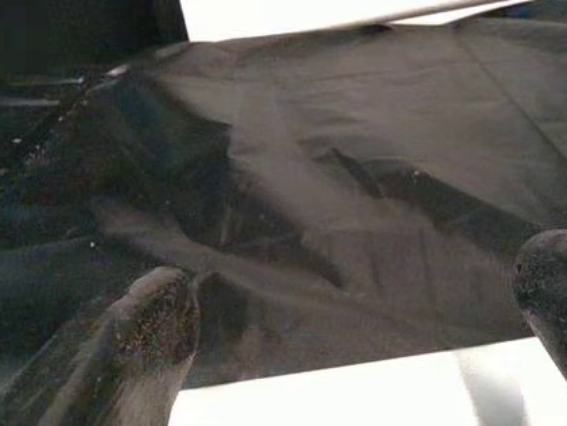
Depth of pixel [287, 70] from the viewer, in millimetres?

~462 millimetres.

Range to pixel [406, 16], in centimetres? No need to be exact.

~55 centimetres.

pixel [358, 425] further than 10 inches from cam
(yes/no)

No.

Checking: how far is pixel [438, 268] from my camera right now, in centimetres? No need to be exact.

~21 centimetres.

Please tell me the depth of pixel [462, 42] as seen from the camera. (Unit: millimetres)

~479 millimetres.

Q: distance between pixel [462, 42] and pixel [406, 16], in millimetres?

~89 millimetres.

